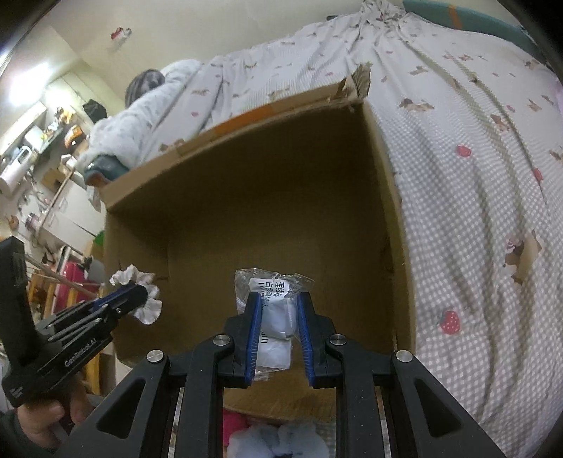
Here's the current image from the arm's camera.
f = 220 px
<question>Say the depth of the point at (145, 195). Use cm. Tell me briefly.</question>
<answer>From where the picture was taken, the point at (145, 195) is about 18.5 cm away.</answer>
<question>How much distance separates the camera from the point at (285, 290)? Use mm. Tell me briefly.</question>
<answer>The distance from the camera to the point at (285, 290) is 117 mm.</answer>
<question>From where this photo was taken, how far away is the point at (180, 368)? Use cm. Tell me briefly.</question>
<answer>The distance from the camera to the point at (180, 368) is 6.0 cm.</answer>
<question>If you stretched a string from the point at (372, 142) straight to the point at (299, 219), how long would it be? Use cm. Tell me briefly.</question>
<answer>The Euclidean distance from the point at (372, 142) to the point at (299, 219) measures 11.6 cm.</answer>
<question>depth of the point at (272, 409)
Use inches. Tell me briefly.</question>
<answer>Relative to the camera, the point at (272, 409) sits at a depth of 4.1 in.</answer>
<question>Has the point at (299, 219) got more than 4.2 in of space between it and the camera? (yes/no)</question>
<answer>yes</answer>
